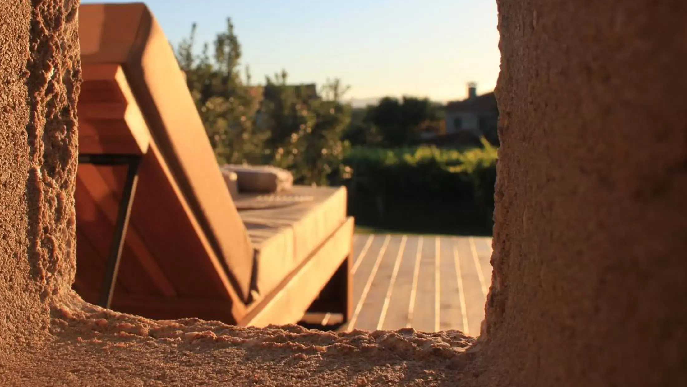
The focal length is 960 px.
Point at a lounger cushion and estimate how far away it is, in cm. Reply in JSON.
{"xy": [171, 122], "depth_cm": 229.6}
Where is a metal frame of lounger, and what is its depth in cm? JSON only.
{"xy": [121, 213], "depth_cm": 215.5}
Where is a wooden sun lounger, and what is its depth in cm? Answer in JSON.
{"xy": [186, 200], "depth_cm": 232.2}
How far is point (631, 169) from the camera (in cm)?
123.0
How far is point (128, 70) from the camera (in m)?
2.192
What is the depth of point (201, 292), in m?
2.454
